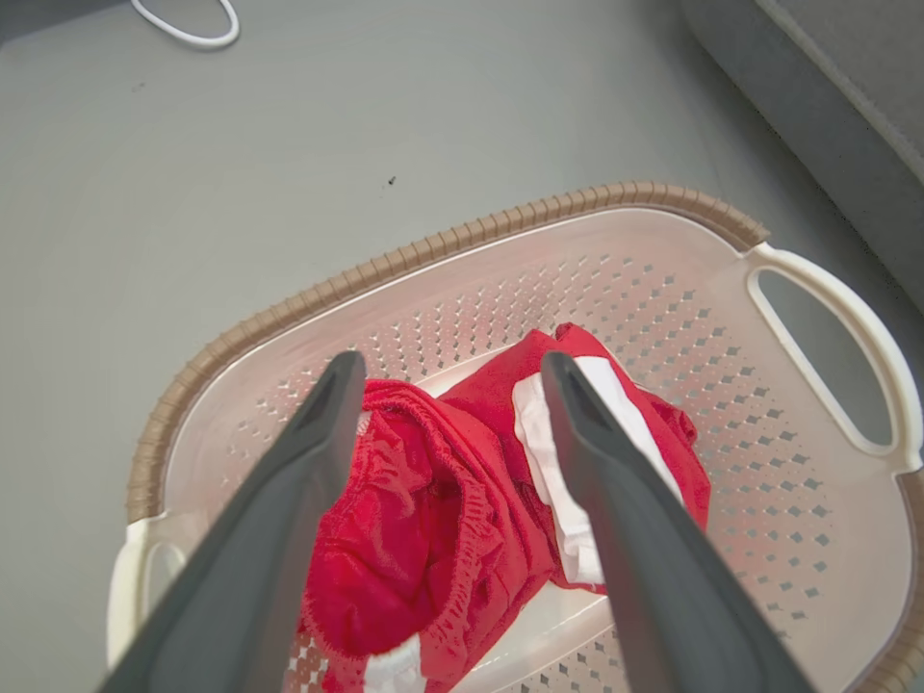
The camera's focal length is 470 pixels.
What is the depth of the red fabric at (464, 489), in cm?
23.4
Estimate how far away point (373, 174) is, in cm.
39.7
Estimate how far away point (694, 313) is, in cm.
25.7
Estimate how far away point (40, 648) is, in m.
0.272
